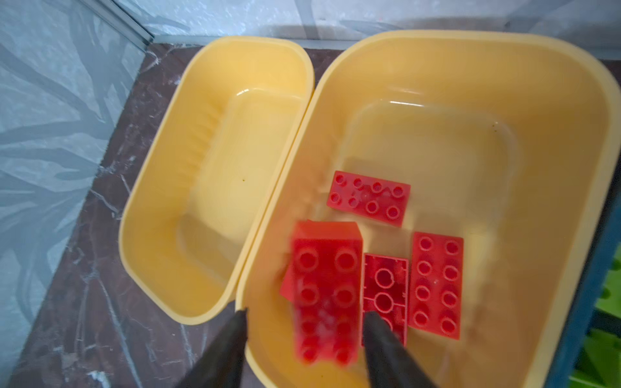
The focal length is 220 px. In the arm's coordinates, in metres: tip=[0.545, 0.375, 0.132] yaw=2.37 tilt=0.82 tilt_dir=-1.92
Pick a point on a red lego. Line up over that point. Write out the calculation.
Red lego: pixel (369, 197)
Spot straight below the gripper: (299, 320)
Error right in the picture ≈ 0.025 m
Error up in the picture ≈ 0.069 m
Picture right, in the arm's axes = (cos(yaw), sin(yaw)) = (cos(2.37), sin(2.37)) = (-0.717, 0.697)
Picture up, in the arm's axes = (-sin(yaw), cos(yaw)) = (-0.697, -0.717)
Move = error right * picture right + error up * picture up = 0.025 * (-0.717, 0.697) + 0.069 * (-0.697, -0.717) = (-0.066, -0.032) m
New position = tip + move = (0.545, 0.375) + (-0.066, -0.032) = (0.479, 0.343) m
Distance to move = sqrt((-0.066)^2 + (-0.032)^2) = 0.073 m
Lined up before the move (within 0.02 m)? 0.073 >= 0.02, so no
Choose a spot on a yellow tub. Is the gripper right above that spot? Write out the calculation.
Yellow tub: pixel (203, 189)
Spot straight below the gripper: (299, 320)
Error right in the picture ≈ -0.179 m
Error up in the picture ≈ 0.105 m
Picture right, in the arm's axes = (cos(yaw), sin(yaw)) = (cos(2.37), sin(2.37)) = (-0.717, 0.697)
Picture up, in the arm's axes = (-sin(yaw), cos(yaw)) = (-0.697, -0.717)
Move = error right * picture right + error up * picture up = -0.179 * (-0.717, 0.697) + 0.105 * (-0.697, -0.717) = (0.055, -0.200) m
New position = tip + move = (0.545, 0.375) + (0.055, -0.200) = (0.600, 0.175) m
Distance to move = sqrt(0.055^2 + (-0.200)^2) = 0.207 m
Lined up (within 0.02 m)? 0.207 >= 0.02, so no
